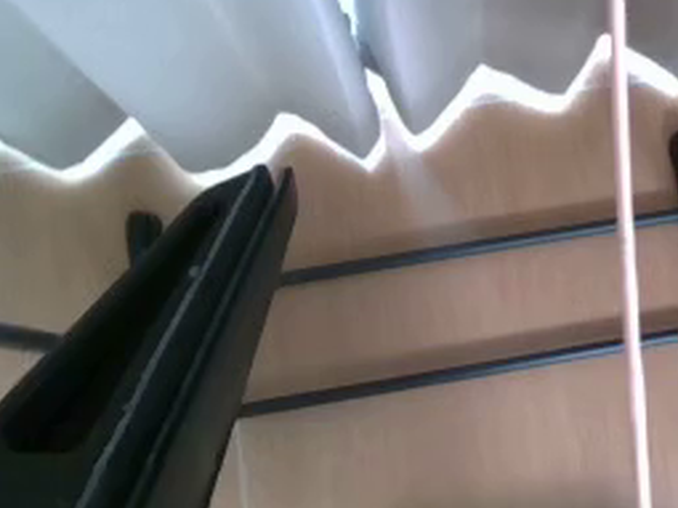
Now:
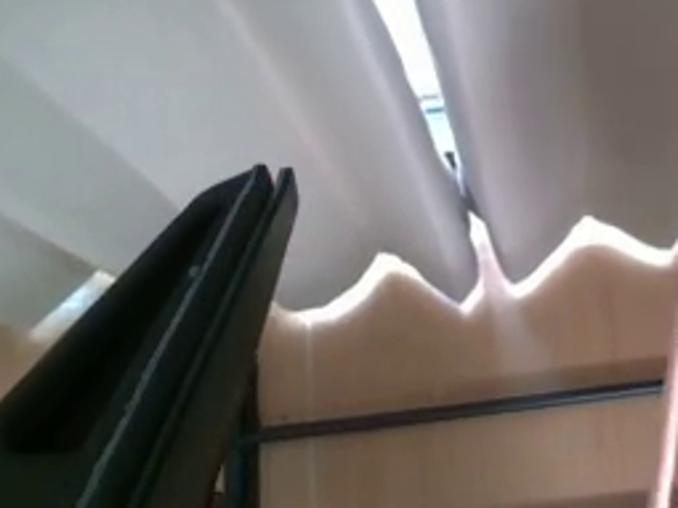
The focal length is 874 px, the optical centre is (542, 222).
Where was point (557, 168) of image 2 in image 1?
[456, 28]
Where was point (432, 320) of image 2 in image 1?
[336, 177]
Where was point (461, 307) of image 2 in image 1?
[364, 162]
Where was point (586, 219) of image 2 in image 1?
[481, 69]
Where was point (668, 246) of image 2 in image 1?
[561, 91]
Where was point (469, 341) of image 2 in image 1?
[374, 195]
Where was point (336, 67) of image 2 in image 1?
out of view
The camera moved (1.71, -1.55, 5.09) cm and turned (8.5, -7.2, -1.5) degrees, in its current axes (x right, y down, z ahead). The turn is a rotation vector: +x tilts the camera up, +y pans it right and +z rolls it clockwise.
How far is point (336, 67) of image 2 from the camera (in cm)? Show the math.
Same point in image 1: out of view, so can't triangulate
Depth ≈ 65.4 cm
